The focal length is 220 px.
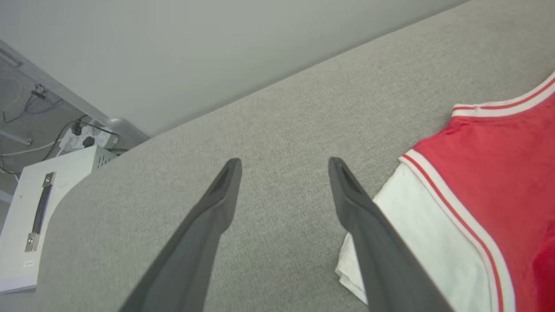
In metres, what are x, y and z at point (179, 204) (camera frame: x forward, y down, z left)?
(0.241, 0.054, 0.109)

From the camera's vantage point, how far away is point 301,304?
180mm

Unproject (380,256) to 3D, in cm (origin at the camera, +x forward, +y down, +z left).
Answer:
(6.2, 2.9, -2.9)

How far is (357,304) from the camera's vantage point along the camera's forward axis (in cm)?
17.4

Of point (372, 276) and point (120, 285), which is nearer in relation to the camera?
point (372, 276)

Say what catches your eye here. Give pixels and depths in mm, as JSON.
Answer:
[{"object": "white cabinet", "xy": [36, 220], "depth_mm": 494}, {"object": "power strip", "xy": [85, 135], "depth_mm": 802}, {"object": "grey fabric tabletop", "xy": [268, 113], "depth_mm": 281}]

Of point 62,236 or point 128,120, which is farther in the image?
point 128,120

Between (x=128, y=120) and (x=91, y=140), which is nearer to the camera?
(x=128, y=120)

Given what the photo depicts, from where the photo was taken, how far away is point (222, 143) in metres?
0.269

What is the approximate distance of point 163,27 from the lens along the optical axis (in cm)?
37.0

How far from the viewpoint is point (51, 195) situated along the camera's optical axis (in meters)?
0.527

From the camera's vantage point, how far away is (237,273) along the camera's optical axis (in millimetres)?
198

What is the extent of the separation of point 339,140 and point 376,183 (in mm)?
59

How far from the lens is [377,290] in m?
0.059

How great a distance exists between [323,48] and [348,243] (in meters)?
0.484

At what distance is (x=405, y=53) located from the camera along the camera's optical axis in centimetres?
28.9

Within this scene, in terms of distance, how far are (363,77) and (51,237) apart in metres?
0.465

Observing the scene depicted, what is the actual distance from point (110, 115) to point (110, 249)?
0.377 metres
